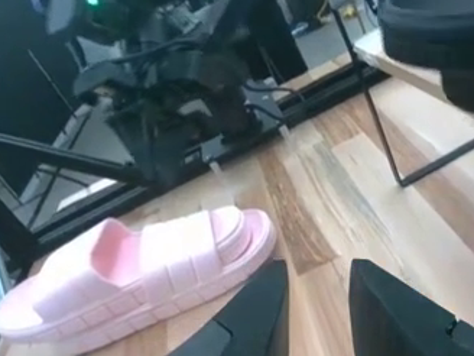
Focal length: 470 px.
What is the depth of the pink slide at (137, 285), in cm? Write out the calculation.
True span ≈ 11.1 cm
Opposite edges: (109, 218), (154, 323)
Span in the image = √((154 − 109)² + (323 − 218)²) = 114 px
Depth = focal length × true span / span in the image = 470 × 11.1 / 114 = 45.8 cm
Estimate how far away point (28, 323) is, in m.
0.414
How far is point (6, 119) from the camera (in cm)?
375.9
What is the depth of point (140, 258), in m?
0.430
